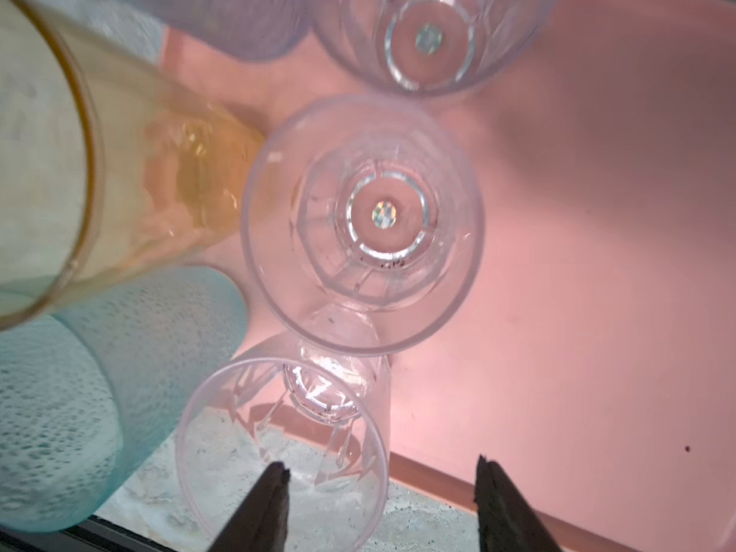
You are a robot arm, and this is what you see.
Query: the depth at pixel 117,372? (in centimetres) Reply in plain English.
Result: Pixel 117,372 sits 13.6 centimetres from the camera.
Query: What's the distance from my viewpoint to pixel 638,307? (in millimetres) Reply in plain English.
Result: The range from the camera to pixel 638,307 is 210 millimetres.
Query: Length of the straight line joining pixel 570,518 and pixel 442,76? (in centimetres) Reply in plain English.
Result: Straight-line distance, pixel 570,518 to pixel 442,76: 24.4 centimetres.
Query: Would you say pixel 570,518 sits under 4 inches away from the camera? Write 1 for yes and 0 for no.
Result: 0
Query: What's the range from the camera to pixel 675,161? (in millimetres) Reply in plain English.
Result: The camera sees pixel 675,161 at a depth of 194 millimetres.
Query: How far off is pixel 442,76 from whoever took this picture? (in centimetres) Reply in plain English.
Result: In camera coordinates, pixel 442,76 has a depth of 20.4 centimetres.
